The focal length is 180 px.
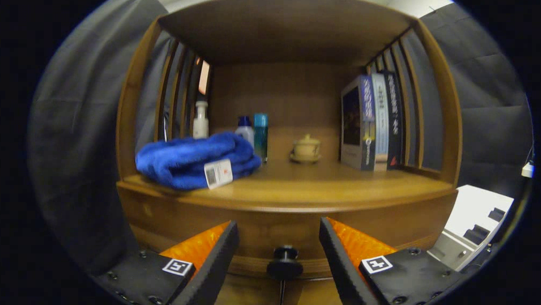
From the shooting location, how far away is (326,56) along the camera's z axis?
0.491m

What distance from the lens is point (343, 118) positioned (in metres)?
0.500

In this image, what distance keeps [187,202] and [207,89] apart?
0.517 meters

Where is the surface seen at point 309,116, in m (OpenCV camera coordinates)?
(0.131, -0.141, 0.569)

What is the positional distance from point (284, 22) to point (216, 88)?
36.8cm

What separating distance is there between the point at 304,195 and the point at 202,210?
0.125m

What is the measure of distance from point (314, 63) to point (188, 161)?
58.1 cm

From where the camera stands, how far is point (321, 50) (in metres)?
0.452

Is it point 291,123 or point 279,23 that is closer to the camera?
point 279,23

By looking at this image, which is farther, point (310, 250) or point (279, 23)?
point (279, 23)

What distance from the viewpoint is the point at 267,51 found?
484 mm

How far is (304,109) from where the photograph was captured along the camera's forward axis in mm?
569

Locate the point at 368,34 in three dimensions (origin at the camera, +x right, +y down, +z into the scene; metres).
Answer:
(0.254, -0.365, 0.303)

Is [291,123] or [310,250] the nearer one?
[310,250]

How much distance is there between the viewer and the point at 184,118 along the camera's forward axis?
0.429m

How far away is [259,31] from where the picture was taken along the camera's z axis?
360mm

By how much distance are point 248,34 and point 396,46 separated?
422 mm

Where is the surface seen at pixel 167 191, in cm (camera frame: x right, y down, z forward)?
(-13.4, 5.7, 19.5)

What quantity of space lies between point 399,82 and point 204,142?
485mm

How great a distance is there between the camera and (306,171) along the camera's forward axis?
0.372 meters

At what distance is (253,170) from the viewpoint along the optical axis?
0.332 meters

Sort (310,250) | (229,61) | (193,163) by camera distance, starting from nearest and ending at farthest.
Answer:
(310,250) < (193,163) < (229,61)

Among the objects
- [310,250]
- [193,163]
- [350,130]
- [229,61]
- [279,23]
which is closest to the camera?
[310,250]
